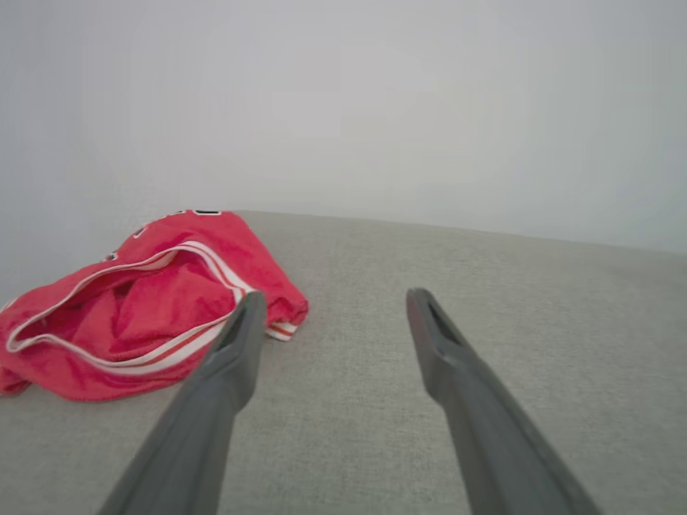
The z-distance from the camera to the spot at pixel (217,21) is 18.6 inches.
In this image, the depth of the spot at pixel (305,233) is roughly 16.6 inches.
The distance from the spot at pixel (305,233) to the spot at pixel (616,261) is 13.6 inches.
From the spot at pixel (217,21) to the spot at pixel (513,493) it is 23.2 inches.
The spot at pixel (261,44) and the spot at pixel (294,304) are 16.4 inches apart.
